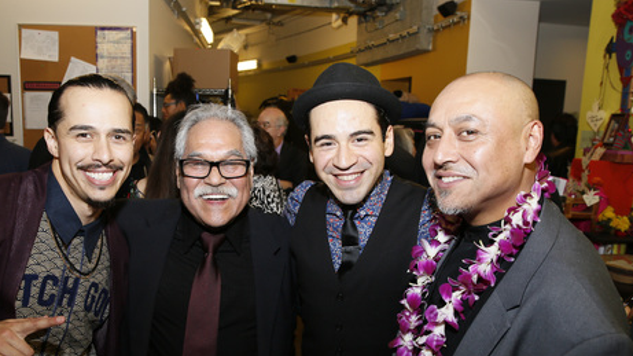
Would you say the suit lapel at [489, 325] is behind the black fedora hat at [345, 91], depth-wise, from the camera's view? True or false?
False
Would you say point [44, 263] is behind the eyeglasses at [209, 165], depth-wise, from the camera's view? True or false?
False
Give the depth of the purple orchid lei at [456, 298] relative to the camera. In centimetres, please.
91.0 centimetres
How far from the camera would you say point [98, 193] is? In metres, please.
0.959 metres
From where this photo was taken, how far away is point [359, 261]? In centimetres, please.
104.1 centimetres
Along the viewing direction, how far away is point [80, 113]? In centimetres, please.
95.6 centimetres
